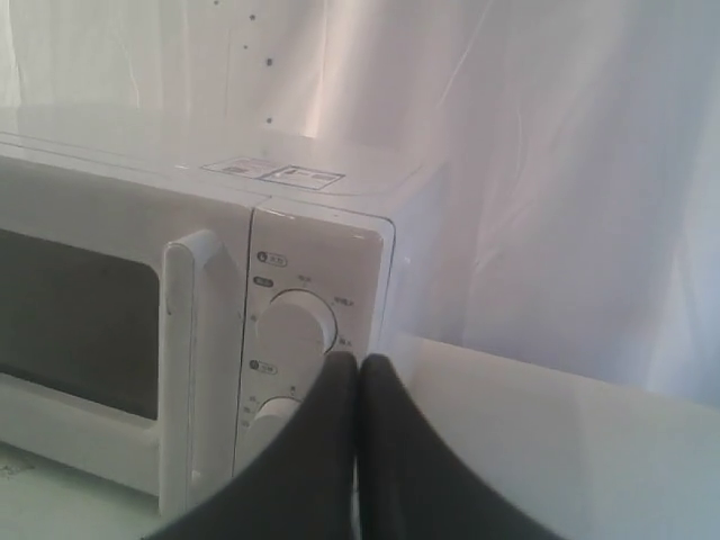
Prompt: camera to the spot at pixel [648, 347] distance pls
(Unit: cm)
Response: I'd say 72.0 cm.

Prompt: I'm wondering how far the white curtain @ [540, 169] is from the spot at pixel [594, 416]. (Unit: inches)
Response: About 11.8 in apart.

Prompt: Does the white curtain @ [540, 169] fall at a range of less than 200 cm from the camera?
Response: yep

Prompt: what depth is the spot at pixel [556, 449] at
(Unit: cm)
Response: I'd estimate 55.7 cm.

